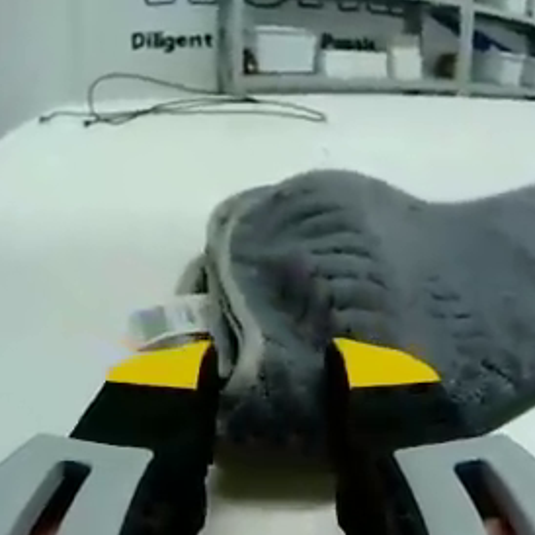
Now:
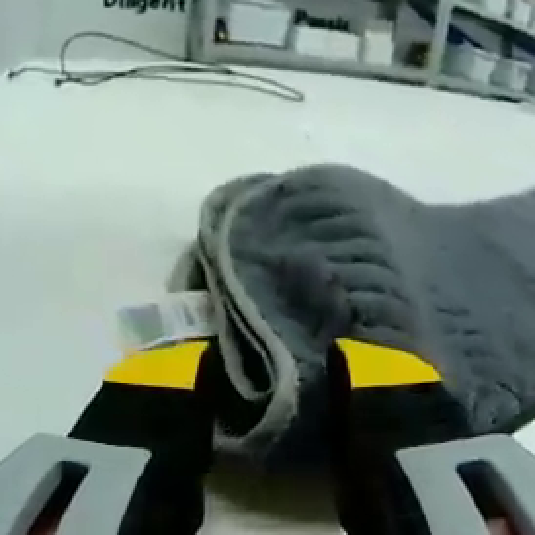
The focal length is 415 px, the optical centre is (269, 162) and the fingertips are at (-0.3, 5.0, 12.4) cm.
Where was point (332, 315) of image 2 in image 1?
[314, 302]
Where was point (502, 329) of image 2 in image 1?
[498, 311]
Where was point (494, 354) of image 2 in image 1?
[485, 334]
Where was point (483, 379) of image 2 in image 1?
[469, 359]
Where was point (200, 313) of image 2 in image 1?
[201, 313]
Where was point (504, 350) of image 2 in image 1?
[497, 331]
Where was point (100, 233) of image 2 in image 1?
[118, 251]
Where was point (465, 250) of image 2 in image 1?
[470, 243]
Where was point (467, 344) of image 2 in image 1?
[457, 327]
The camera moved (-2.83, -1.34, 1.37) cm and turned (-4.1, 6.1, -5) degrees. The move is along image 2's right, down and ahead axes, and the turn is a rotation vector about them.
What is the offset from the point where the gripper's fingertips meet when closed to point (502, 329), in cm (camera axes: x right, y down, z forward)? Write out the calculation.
Same point in image 1: (498, 311)
Lens distortion: too large to triangulate
Estimated depth ≈ 16.1 cm
Right of the camera ≈ 11.0 cm
Down from the camera ≈ 7.8 cm
Offset = (right, down, depth) - fingertips = (11.0, 7.8, 16.1) - (-0.3, 5.0, 12.4) = (11.3, 2.8, 3.7) cm
Between the fingers? no
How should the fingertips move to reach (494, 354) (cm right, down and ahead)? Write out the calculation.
Same point in image 1: (485, 334)
Lens distortion: too large to triangulate
Estimated depth ≈ 14.5 cm
Right of the camera ≈ 9.7 cm
Down from the camera ≈ 8.2 cm
Offset = (right, down, depth) - fingertips = (9.7, 8.2, 14.5) - (-0.3, 5.0, 12.4) = (10.0, 3.2, 2.1) cm
Between the fingers? no
